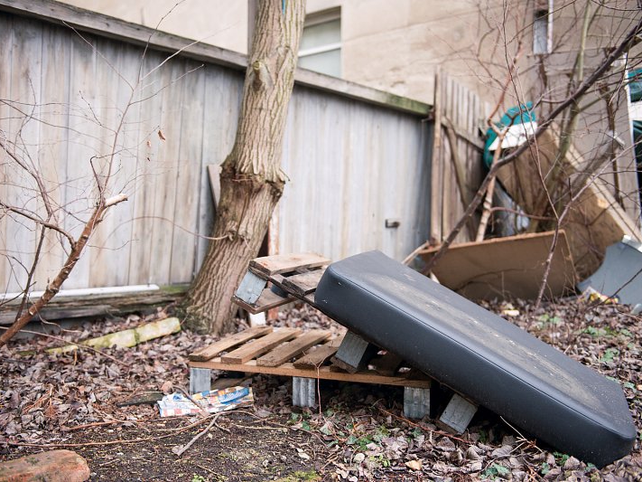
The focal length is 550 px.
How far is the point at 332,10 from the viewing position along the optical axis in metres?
10.4

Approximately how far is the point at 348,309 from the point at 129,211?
262 centimetres

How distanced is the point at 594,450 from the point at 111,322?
3.64 meters

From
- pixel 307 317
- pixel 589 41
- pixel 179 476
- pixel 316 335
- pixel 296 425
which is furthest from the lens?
pixel 589 41

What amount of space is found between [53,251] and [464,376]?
3307 millimetres

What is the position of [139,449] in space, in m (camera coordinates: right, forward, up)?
(-0.99, 2.95, -1.13)

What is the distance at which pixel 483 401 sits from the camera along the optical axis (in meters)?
2.84

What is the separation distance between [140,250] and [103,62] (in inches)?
63.8

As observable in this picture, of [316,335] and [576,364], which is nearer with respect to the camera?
[576,364]

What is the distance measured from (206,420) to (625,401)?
244 centimetres

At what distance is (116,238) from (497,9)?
6034 mm

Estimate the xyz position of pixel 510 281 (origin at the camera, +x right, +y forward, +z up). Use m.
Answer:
(2.16, 6.27, -0.46)

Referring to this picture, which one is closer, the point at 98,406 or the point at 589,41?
the point at 98,406

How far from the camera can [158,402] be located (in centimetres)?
352

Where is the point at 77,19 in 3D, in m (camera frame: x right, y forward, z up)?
(-1.90, 4.22, 1.72)

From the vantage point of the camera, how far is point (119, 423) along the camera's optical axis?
324cm

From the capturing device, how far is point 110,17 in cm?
443

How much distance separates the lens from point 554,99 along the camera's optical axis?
284 inches

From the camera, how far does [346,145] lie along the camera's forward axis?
6.64 metres

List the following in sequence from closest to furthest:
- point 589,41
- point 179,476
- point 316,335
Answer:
1. point 179,476
2. point 316,335
3. point 589,41

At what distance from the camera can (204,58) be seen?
5.13 m

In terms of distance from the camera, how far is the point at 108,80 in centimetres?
457

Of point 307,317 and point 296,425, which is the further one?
point 307,317
